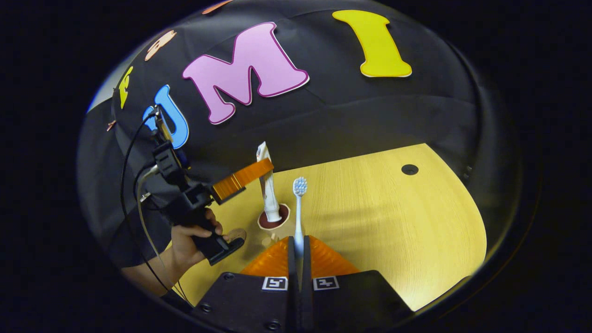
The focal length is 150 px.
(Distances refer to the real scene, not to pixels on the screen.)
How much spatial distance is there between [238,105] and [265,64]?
17.0 centimetres

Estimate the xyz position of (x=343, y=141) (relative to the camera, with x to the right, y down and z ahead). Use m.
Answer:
(0.164, -0.101, 0.498)

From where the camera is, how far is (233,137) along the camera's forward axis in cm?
52.1

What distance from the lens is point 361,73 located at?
1.043 ft

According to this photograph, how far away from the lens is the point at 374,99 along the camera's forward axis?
0.367 m

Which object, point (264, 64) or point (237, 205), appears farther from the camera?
point (237, 205)

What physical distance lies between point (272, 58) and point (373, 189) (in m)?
0.502

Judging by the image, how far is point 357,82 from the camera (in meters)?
0.342

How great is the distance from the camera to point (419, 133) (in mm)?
407

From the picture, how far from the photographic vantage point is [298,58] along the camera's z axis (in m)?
0.307

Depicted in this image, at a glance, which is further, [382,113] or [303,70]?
[382,113]

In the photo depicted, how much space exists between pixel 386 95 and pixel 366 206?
0.371 meters

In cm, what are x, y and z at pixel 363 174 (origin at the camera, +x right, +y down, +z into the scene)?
(21.7, 2.7, 45.2)

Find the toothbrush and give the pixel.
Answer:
[299, 208]

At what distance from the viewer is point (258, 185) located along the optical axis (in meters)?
0.656

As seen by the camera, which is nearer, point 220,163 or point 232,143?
point 232,143

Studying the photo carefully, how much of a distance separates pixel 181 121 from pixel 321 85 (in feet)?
1.815

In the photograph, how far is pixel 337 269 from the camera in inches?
2.92
